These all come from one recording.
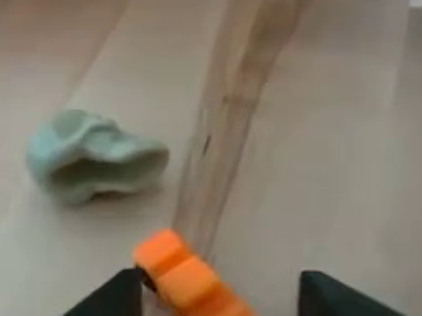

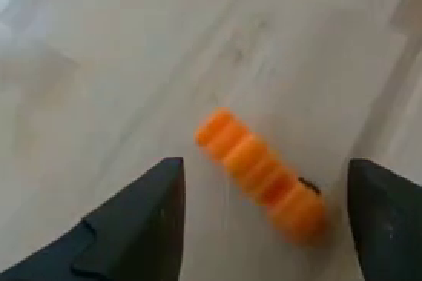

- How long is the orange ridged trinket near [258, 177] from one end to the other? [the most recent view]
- 38 millimetres
